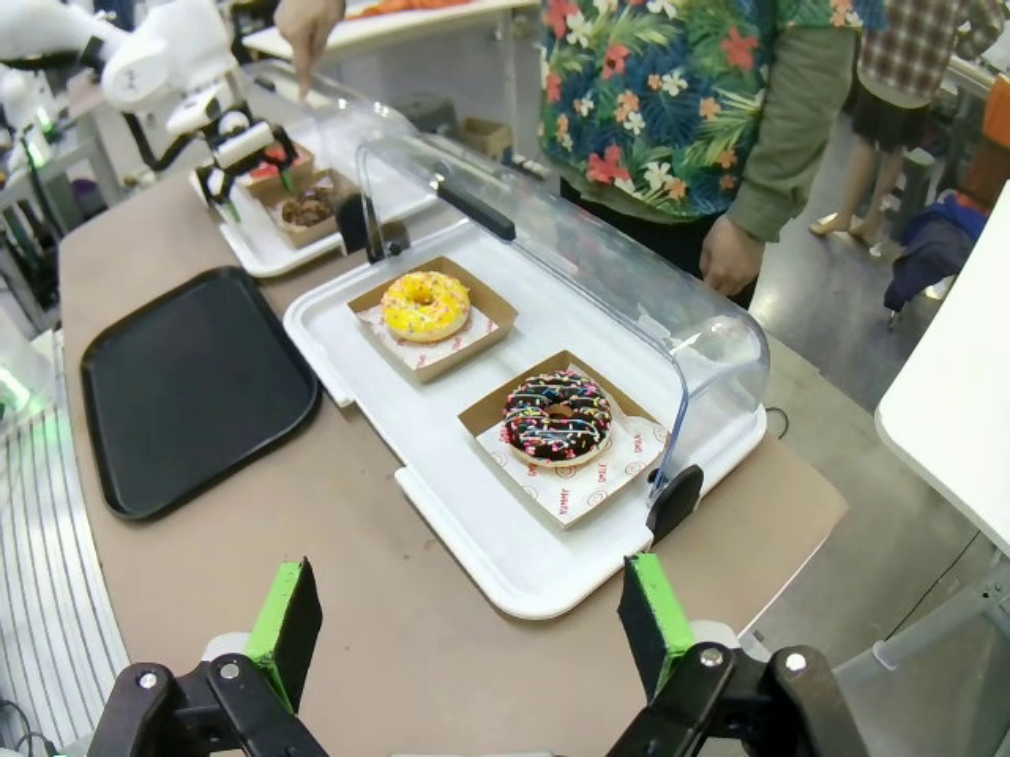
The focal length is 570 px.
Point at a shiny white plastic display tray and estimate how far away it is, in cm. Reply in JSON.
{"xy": [534, 568], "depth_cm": 42.3}
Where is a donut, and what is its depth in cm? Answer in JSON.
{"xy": [559, 418], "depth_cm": 47.8}
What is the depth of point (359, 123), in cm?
57.9
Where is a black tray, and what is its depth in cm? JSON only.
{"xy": [198, 382], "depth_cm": 57.3}
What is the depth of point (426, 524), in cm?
45.6
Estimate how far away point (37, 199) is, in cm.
187.6
